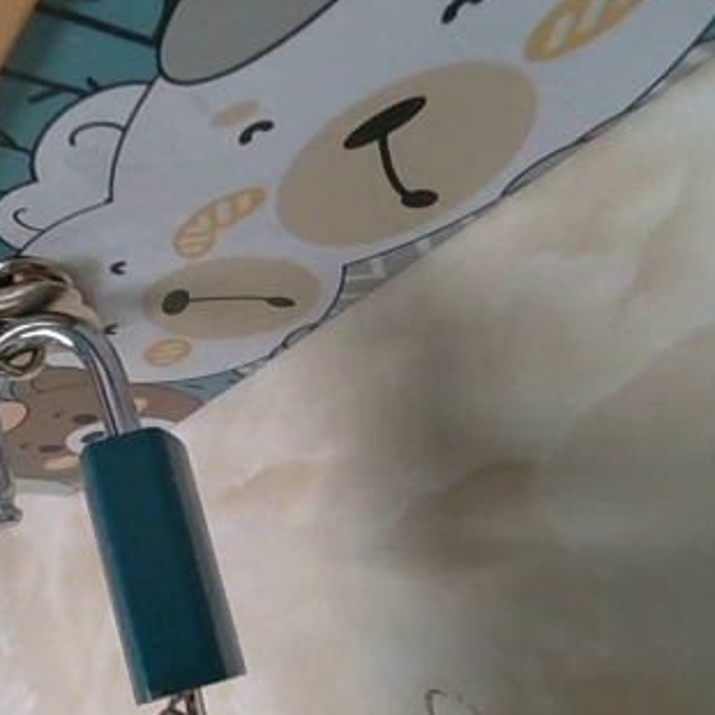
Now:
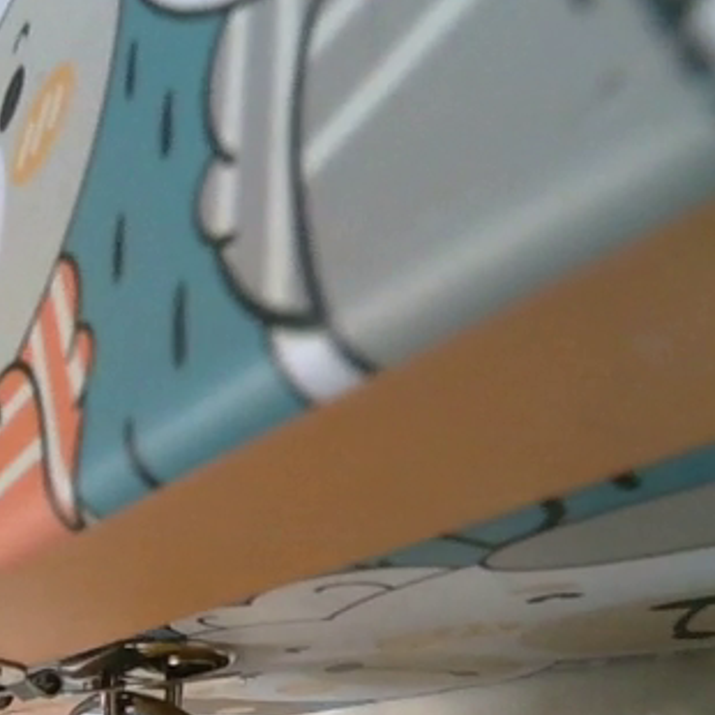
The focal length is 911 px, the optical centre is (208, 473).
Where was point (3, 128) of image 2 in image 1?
out of view
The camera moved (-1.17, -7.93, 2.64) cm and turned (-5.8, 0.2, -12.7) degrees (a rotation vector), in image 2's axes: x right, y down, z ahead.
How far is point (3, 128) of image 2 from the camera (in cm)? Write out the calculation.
Same point in image 1: out of view, so can't triangulate
Estimated depth ≈ 6.6 cm
